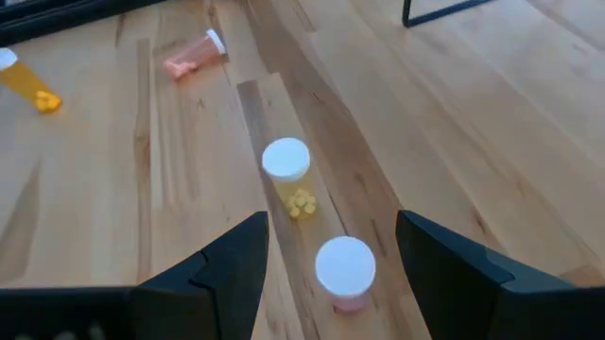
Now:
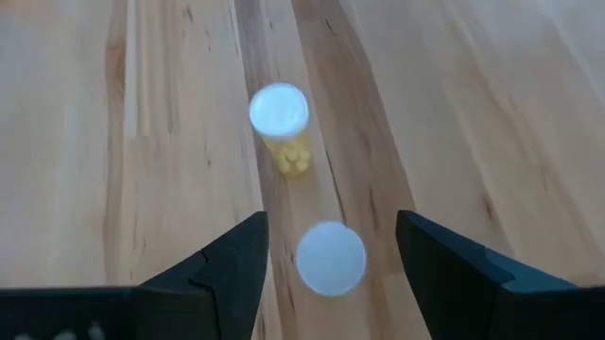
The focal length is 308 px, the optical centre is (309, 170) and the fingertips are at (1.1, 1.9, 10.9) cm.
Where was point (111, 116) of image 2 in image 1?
[140, 193]
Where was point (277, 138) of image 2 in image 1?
[286, 178]
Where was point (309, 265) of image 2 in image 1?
[327, 272]
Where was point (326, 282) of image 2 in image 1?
[343, 284]
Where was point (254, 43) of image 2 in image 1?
[257, 119]
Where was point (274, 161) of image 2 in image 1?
[285, 207]
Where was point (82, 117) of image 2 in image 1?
[115, 197]
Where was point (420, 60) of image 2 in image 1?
[396, 111]
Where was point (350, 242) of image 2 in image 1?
[359, 248]
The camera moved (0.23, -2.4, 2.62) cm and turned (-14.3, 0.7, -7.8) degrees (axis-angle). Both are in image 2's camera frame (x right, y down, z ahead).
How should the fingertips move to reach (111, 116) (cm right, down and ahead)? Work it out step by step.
Match in image 1: (140, 193)
Lens distortion: small
Corrected for the turn = (140, 193) rotated by (14.3, -0.7, 7.8) degrees = (135, 91)
Parallax in y = 91 - 116 = -25 px
Pixels from centre = 91 - 170 = -79 px
Depth = (focal length · move down - pixels from centre · move ahead) / parallax = (308 · (-2.4) - (-79) · 2.62) / (-25) = (-739.2 - (-206.98)) / (-25) = -532.22 / (-25) = 21.3 cm
Right of the camera ≈ -13.9 cm
Down from the camera ≈ -3.8 cm
Offset = (right, down, depth) - fingertips = (-13.9, -3.8, 21.3) - (1.1, 1.9, 10.9) = (-15.0, -5.7, 10.4) cm
Would the fingertips close on that exact spot? no
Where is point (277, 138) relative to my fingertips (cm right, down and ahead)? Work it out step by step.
Match in image 1: (286, 178)
Lens distortion: small
Corrected for the turn = (286, 178) rotated by (14.3, -0.7, 7.8) degrees = (286, 97)
Parallax in y = 97 - 138 = -41 px
Pixels from centre = 97 - 170 = -73 px
Depth = (focal length · move down - pixels from centre · move ahead) / parallax = (308 · (-2.4) - (-73) · 2.62) / (-41) = (-739.2 - (-191.26)) / (-41) = -547.94 / (-41) = 13.4 cm
Right of the camera = (x - centre x) · depth / focal length = (277 - 309) · 13.4 / 308 = -1.4 cm
Down from the camera = (y - centre y) · depth / focal length = (138 - 170) · 13.4 / 308 = -1.4 cm
Offset = (right, down, depth) - fingertips = (-1.4, -1.4, 13.4) - (1.1, 1.9, 10.9) = (-2.5, -3.3, 2.5) cm
Would the fingertips close on that exact spot? no
